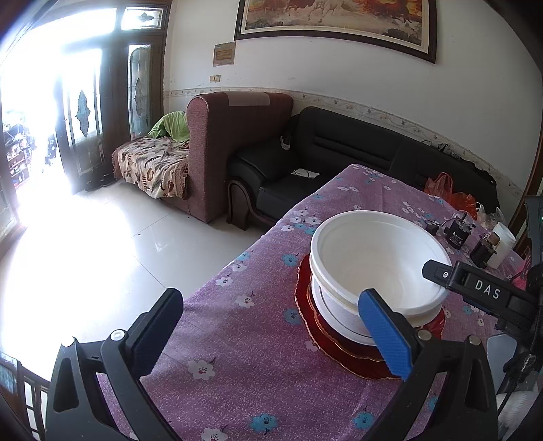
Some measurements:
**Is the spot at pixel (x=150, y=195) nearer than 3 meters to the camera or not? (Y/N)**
Y

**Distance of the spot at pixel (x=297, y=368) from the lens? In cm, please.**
~17.4 centimeters

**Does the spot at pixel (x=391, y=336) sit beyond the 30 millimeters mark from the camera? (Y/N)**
Y

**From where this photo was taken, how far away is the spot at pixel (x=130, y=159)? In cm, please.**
~162.9 centimeters

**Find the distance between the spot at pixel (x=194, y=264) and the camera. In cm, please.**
~122.7 centimeters

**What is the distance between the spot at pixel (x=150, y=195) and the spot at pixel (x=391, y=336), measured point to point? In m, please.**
~1.928 meters

